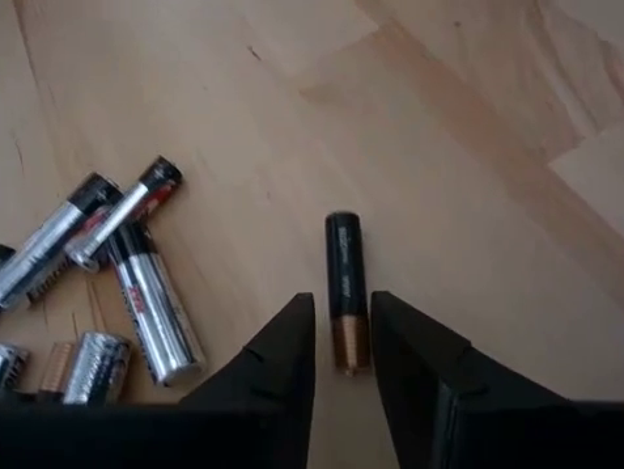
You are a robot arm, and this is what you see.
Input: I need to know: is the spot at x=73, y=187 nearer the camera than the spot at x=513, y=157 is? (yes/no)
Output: No.
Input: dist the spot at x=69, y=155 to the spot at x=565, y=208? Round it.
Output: 0.17 m.
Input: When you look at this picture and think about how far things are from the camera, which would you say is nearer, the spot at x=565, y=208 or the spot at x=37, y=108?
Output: The spot at x=565, y=208.
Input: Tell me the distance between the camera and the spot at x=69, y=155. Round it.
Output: 0.16 m.
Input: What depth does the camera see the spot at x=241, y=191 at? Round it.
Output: 0.14 m.
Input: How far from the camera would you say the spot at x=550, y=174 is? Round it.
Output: 0.12 m.
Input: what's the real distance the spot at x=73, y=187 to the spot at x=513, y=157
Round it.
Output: 0.15 m.
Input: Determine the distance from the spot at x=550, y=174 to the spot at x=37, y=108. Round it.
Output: 0.19 m.
